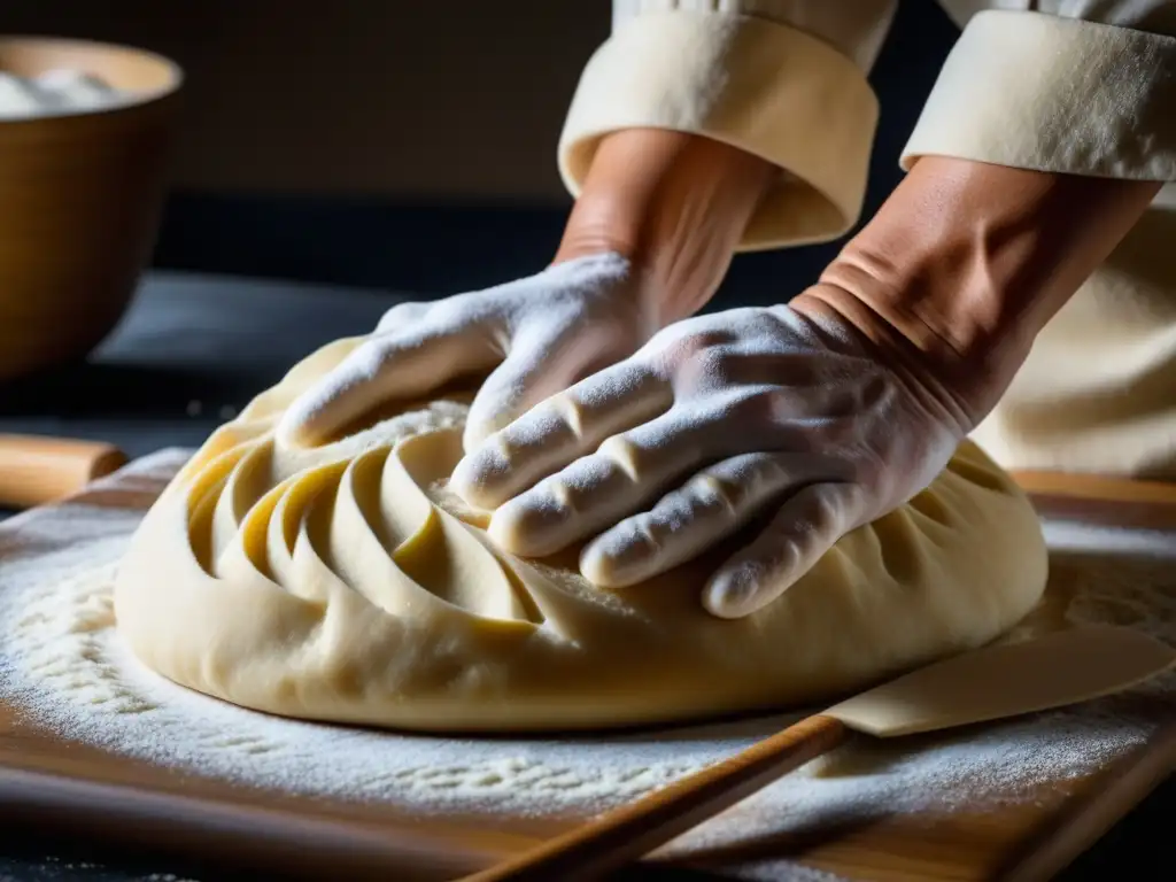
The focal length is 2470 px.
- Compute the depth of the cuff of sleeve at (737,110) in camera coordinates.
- Roughly 99.5 centimetres from the viewpoint.
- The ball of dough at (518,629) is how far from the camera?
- Somewhere near 80.0 centimetres.
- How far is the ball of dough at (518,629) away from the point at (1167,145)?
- It comes to 30.0 centimetres.
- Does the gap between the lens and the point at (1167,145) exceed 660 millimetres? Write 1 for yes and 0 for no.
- 1
